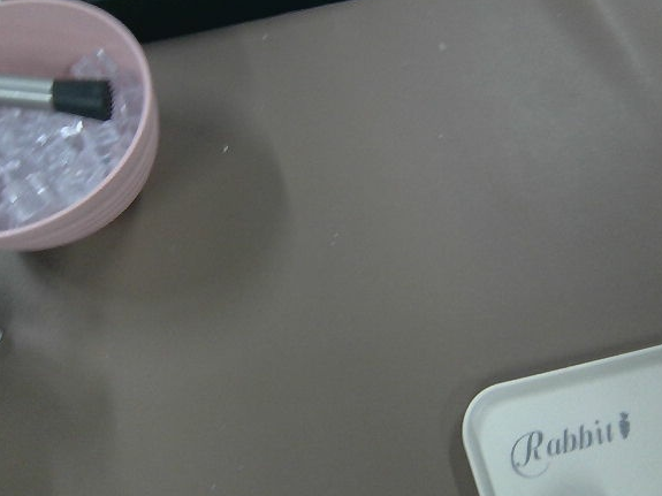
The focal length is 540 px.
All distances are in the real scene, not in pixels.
### What's the spatial distance between point column 486, row 238 and point column 511, row 426? Round it. Tell me briefly.
Around 14 cm, point to point.

### Give me the range from the camera to point column 93, row 62. Round it. Tell me briefly.
Its depth is about 41 cm.

### How far away does point column 454, row 422 sit from the point where this was shot? Round it. Tell me briefly.
Estimated at 37 cm.

### Please compute the straight-line distance between point column 454, row 422 and point column 411, row 5. Round it. Tell me briefly.
Around 36 cm, point to point.

### How far does the camera sit from point column 515, row 421? Round it. Tell me briefly.
Around 36 cm.

### Which is farther out, point column 486, row 238 or point column 411, row 5? Tell me briefly.
Point column 411, row 5 is the more distant one.

### Estimate the camera's range to point column 433, row 269. Round it. Tell me briefly.
About 40 cm from the camera.

